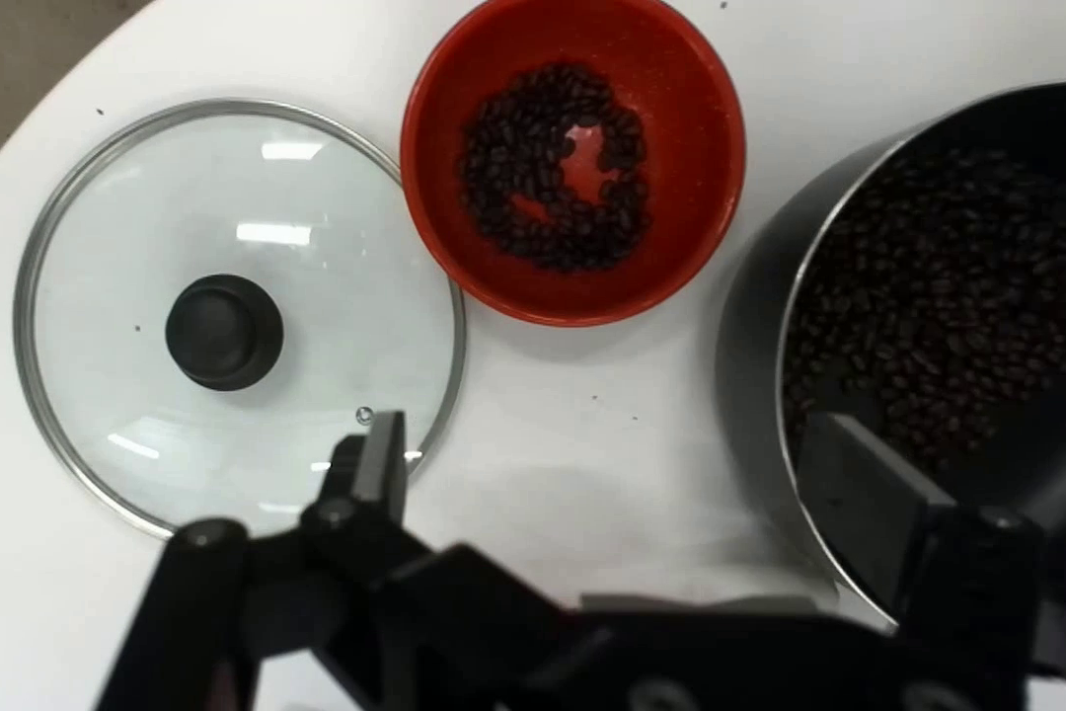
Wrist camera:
Query: Would tapping the black knob from the right move it closer to the middle of the image?
Result: no
Query: Which image direction, left or right, takes a centred tool toward the black knob?
Result: left
